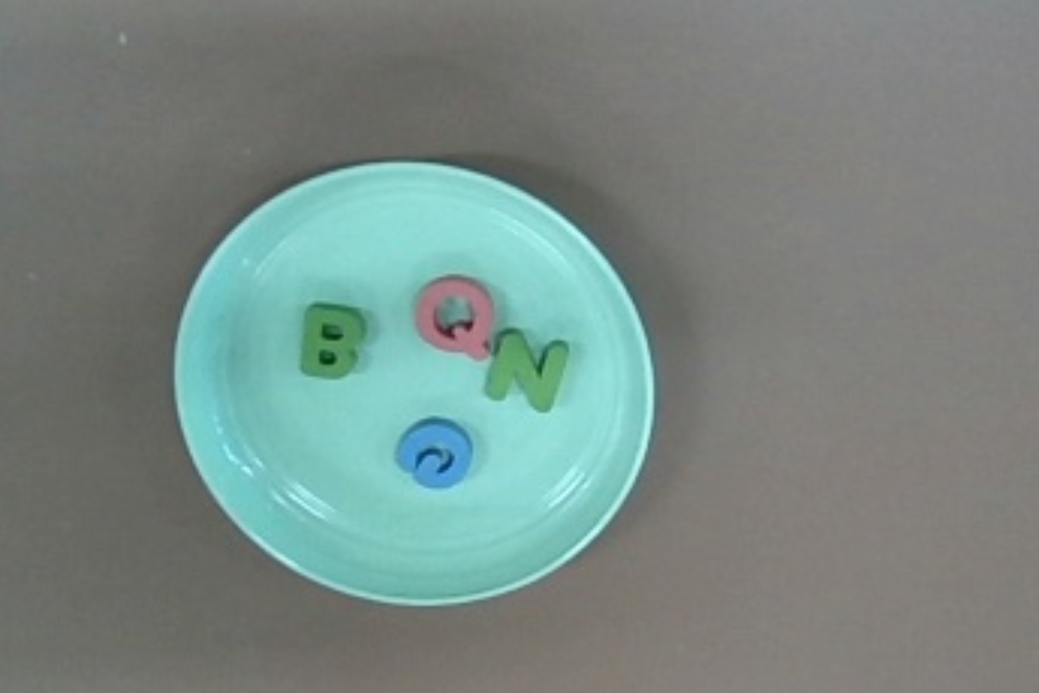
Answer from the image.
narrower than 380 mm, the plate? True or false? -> true
